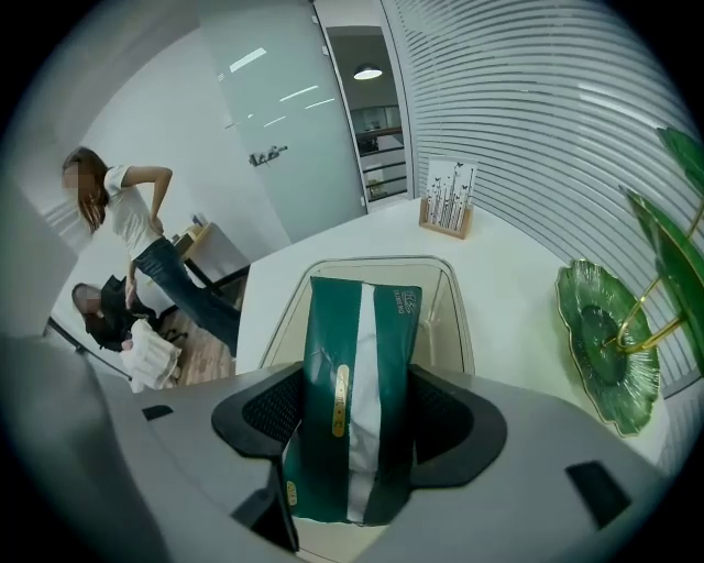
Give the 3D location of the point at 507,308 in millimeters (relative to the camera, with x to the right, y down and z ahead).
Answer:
(214, 38, 180)

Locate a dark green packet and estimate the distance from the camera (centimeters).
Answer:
[353,385], 8.5 centimeters

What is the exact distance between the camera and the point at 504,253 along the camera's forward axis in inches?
9.36

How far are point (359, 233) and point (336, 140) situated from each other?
1.354 metres

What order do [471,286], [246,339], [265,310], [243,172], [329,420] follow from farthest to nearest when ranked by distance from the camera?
[243,172]
[265,310]
[246,339]
[471,286]
[329,420]

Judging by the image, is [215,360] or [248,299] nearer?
[248,299]

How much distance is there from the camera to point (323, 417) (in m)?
0.080

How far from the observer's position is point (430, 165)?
256 mm

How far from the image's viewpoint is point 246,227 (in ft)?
4.892

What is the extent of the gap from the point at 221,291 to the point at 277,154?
160.5cm

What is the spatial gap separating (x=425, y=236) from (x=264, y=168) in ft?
3.506

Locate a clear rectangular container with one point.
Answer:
(455, 296)

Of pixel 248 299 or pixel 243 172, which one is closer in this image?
pixel 248 299

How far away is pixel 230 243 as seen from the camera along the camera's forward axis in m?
1.543

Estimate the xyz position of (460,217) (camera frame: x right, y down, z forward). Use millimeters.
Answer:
(196, -118, 264)

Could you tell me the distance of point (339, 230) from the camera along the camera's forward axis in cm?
40.3

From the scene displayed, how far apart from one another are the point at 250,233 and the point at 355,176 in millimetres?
1226

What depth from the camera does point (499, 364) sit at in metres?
0.143

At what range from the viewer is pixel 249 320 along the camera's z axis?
28.3 cm
